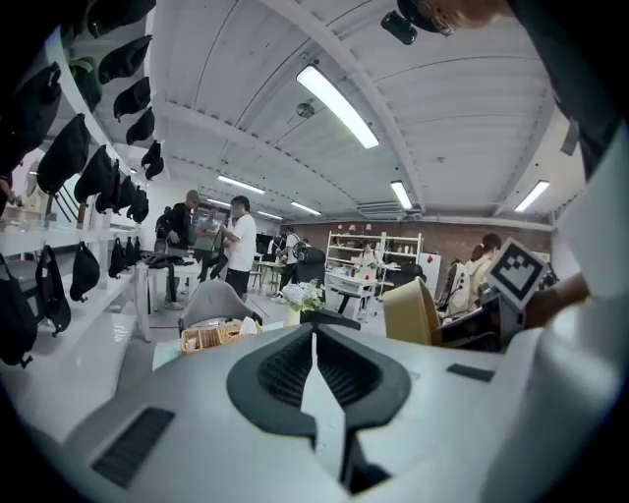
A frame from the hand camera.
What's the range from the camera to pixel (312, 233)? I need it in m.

About 5.792 metres.

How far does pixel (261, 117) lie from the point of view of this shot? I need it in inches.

It's roughly 65.7 inches from the lens.

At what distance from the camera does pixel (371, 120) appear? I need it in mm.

Depth: 1474 millimetres.

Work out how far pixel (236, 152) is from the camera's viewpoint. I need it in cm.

Depth: 257.4 centimetres.

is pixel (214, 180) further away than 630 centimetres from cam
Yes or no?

No

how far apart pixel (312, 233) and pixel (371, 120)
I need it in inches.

Estimated: 177.2 inches.

